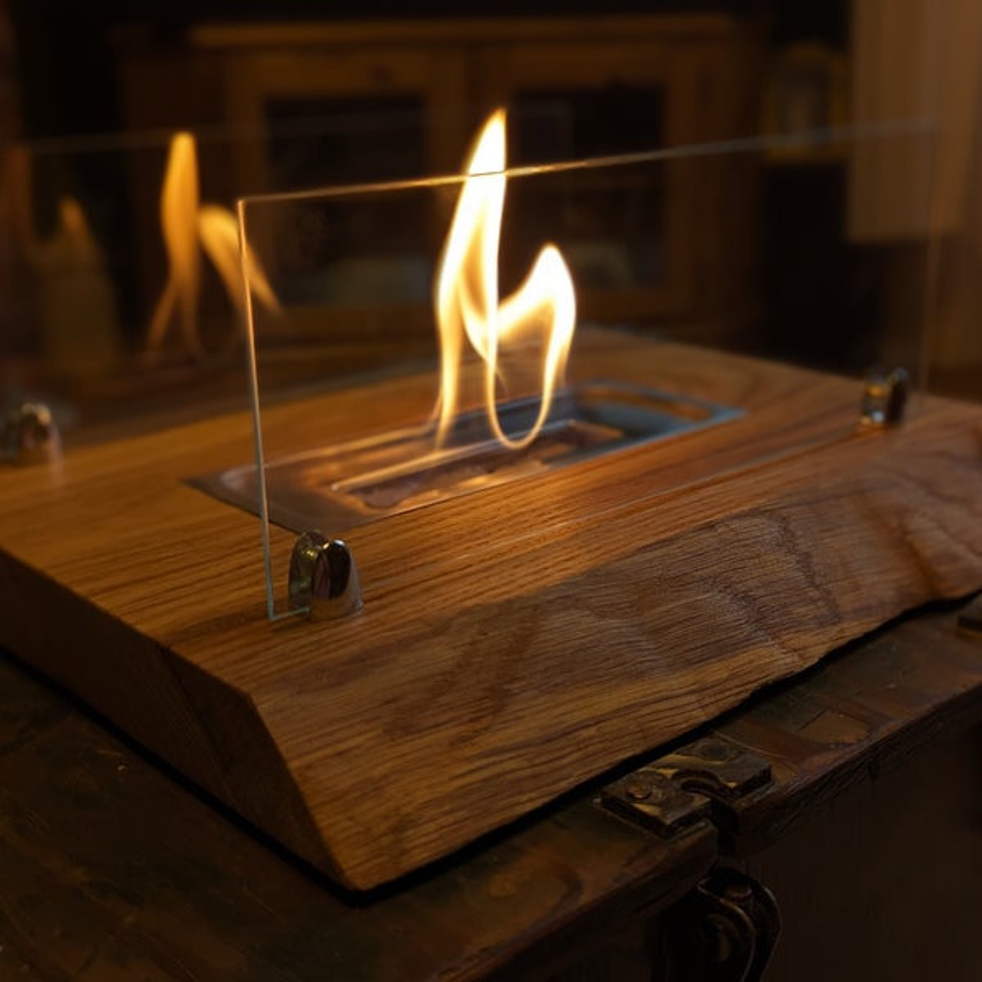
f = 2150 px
Say how far the metal hinge at pixel [725, 894] is from the point at [370, 645].

13.2 centimetres.

Of the rectangular burner insert and the metal hinge at pixel [725, 894], which one is farther from the camera?

The rectangular burner insert.

Depth of the point at [370, 645] from the viewer?

65.9 centimetres.

How much is the distance from the orange flame at pixel [481, 293] to the rectangular burner insert at pixel [462, 455]?

6.4 centimetres.

